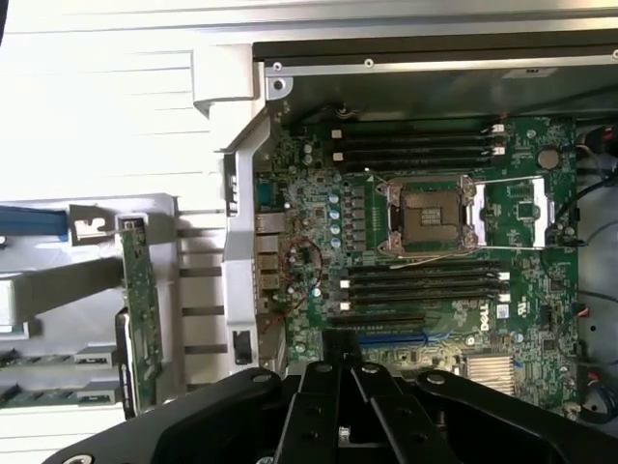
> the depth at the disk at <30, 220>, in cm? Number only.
29.7
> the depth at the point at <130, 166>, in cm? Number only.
37.8
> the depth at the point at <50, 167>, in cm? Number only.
37.7
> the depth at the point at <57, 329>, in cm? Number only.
37.2
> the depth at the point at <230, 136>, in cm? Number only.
21.2
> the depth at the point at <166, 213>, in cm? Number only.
37.5
